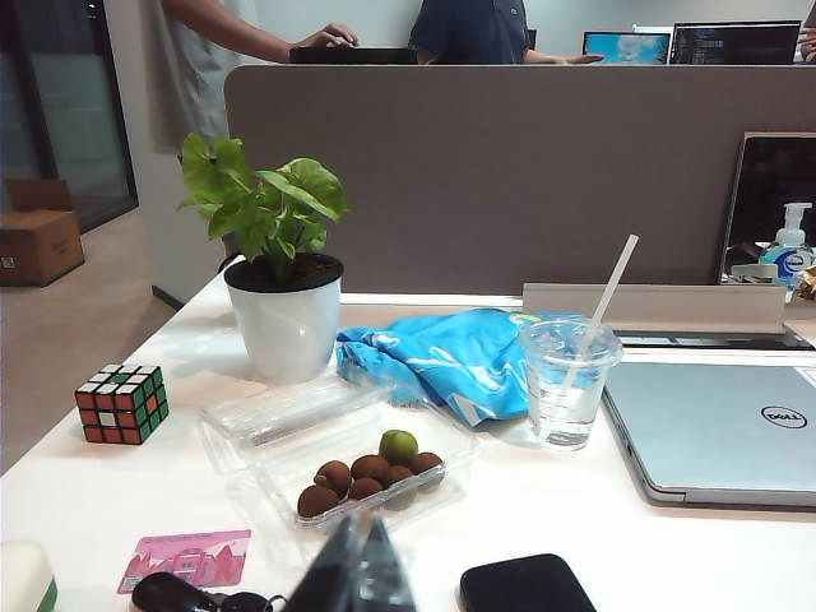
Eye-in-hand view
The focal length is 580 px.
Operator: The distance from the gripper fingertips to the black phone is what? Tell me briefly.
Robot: About 14.1 inches.
